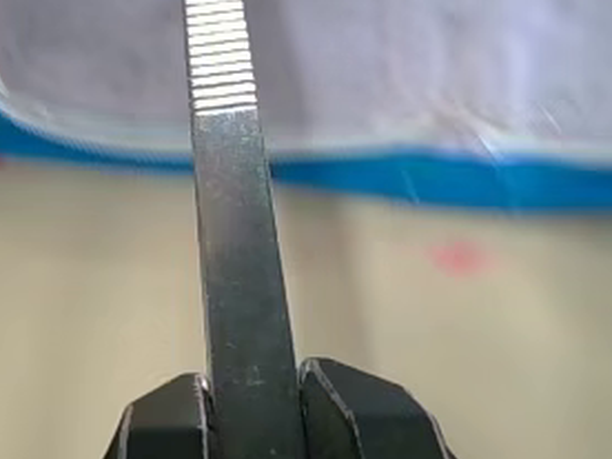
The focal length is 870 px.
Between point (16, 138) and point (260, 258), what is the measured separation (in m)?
0.059

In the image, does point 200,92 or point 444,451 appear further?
point 200,92

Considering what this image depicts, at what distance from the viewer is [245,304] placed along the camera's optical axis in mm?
99

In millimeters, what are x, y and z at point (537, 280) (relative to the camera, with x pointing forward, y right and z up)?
(162, 41, -9)

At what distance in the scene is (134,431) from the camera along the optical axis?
0.076 metres

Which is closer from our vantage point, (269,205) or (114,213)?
(269,205)

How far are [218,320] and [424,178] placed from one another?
0.070 m

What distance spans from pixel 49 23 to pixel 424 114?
6.7cm

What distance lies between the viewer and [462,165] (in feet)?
0.525

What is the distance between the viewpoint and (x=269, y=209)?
110mm

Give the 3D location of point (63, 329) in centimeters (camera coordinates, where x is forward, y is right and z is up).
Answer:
(13.7, -4.0, -1.6)

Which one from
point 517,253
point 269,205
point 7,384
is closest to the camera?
point 269,205

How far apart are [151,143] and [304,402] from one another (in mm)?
65

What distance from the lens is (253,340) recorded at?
0.096m

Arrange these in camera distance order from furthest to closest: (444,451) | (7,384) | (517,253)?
(517,253) → (7,384) → (444,451)

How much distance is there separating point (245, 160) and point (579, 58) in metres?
0.081

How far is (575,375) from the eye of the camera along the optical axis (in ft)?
0.523

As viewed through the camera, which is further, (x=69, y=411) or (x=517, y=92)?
(x=517, y=92)

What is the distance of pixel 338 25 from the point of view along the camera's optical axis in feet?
0.527

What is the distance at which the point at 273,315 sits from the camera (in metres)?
0.098

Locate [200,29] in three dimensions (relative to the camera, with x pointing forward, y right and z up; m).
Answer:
(0.140, -0.017, 0.031)

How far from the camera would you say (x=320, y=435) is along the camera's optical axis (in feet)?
0.280

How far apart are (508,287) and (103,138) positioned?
76 millimetres
